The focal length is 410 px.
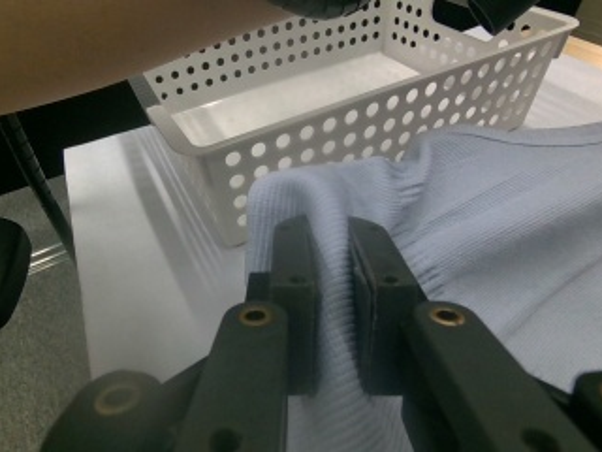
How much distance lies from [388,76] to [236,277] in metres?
0.283

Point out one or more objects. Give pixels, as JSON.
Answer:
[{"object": "ribbed hem", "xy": [333, 283]}]

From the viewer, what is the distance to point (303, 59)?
421 millimetres

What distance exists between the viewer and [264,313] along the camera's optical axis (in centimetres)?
7.0

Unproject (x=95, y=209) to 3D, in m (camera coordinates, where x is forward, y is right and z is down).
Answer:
(0.306, -0.157, -0.012)

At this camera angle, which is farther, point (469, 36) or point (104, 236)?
point (469, 36)

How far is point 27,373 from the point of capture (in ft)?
3.111

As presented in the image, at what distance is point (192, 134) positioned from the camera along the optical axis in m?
0.367

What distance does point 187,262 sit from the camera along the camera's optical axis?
0.263 metres

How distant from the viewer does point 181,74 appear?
0.372m

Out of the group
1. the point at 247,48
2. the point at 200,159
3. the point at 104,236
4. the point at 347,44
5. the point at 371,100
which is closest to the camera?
the point at 200,159

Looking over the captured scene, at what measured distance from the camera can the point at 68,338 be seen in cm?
101.3

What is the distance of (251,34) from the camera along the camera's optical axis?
0.380 metres

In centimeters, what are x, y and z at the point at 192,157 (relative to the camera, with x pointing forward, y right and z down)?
(20.9, -5.6, -3.5)

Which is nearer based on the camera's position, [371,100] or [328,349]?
[328,349]

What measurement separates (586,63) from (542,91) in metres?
0.081

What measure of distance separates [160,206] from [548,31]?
0.298 m

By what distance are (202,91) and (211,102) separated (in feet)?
0.049
